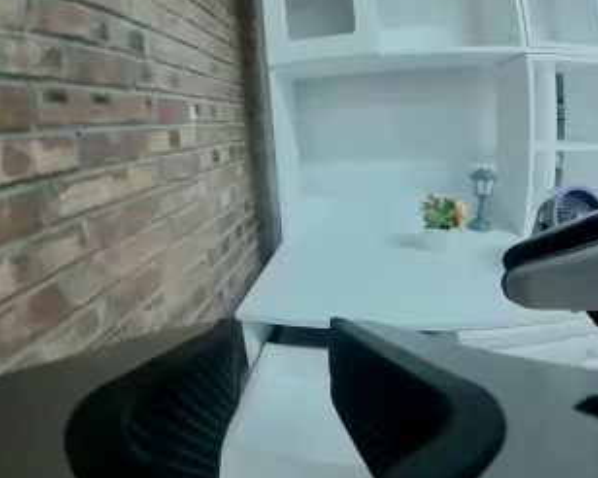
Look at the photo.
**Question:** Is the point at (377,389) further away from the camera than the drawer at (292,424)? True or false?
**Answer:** false

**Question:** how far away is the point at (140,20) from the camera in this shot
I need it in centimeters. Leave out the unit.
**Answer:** 37.0

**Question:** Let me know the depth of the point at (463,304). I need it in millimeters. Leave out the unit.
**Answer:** 524

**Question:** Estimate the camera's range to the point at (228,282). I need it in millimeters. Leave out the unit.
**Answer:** 808

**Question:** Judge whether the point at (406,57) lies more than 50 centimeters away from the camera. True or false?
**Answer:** true

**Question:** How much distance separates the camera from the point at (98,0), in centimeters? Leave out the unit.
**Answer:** 27.6

